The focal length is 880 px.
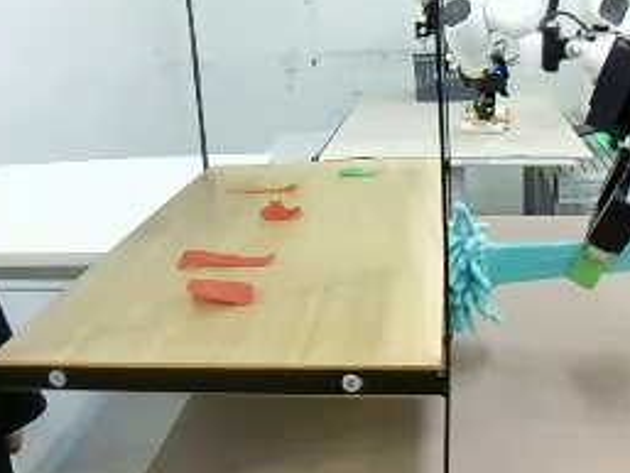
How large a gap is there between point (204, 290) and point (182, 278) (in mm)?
36

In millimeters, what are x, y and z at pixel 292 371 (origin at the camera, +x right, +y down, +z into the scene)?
(-9, 54, 351)

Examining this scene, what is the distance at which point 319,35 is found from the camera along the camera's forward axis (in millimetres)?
3385

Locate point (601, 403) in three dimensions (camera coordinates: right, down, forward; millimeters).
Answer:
(217, 120, 631)

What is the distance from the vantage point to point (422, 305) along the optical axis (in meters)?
0.404

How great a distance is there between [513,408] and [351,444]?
4.98 inches

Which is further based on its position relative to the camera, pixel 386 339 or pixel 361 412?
pixel 361 412

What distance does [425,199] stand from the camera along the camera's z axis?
58.7cm

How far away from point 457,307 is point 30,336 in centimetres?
36.8

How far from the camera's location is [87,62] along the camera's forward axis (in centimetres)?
280.8

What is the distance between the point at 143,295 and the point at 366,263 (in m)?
0.119

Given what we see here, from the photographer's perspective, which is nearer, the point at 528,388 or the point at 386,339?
the point at 386,339

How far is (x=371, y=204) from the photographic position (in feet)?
1.936

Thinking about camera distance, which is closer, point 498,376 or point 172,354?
point 172,354

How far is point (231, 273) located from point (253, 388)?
0.122 meters

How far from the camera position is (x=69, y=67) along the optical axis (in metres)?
2.686

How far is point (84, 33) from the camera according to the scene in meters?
2.795

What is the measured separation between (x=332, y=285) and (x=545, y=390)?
0.289 meters

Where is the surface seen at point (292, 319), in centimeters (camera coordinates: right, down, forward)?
(-1.0, 3.7, 39.7)

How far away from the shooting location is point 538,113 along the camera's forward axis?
7.505 ft

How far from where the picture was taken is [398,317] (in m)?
0.393
